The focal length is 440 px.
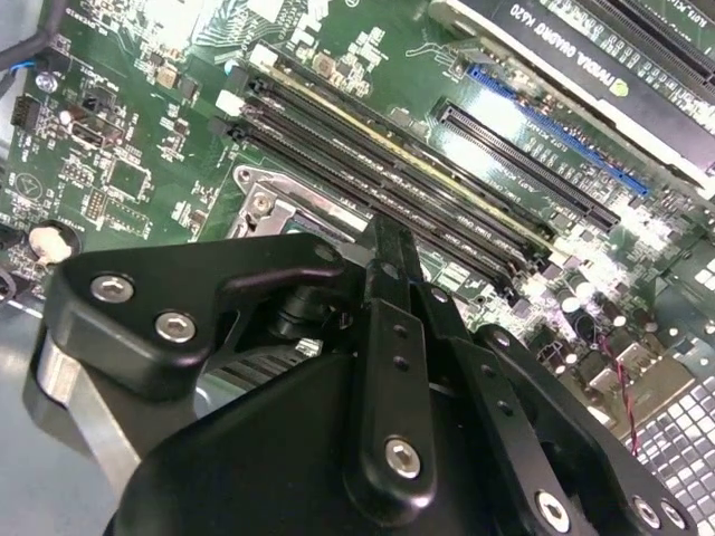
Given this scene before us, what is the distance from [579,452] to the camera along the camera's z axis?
3.65 inches

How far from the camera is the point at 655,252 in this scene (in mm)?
206

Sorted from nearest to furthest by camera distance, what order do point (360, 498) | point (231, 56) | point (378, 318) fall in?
point (360, 498)
point (378, 318)
point (231, 56)

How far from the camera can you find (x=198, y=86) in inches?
7.18

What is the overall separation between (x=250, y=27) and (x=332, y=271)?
120 millimetres

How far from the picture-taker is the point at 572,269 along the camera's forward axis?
211 millimetres

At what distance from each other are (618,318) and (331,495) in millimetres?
196

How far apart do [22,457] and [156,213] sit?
8.46 inches

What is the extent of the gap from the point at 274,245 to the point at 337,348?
2.9 cm

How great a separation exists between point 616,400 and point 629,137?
15.8 centimetres

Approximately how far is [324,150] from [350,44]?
43mm

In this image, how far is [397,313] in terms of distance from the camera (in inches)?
3.89

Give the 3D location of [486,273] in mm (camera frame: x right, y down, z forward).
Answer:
(62, 4, 210)

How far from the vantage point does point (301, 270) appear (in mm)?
102

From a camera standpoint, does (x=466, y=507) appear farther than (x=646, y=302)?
No

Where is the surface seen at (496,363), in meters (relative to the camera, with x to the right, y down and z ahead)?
(0.031, 0.022, 0.098)

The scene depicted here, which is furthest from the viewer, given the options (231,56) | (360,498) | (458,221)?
(458,221)

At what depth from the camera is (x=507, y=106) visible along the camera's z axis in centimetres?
18.0

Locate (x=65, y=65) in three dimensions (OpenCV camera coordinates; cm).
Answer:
(-12.0, -8.3, 18.1)

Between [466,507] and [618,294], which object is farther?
[618,294]

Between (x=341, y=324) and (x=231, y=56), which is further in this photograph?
(x=231, y=56)

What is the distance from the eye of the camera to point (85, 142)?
195 mm

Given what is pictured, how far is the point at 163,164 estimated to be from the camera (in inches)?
7.80
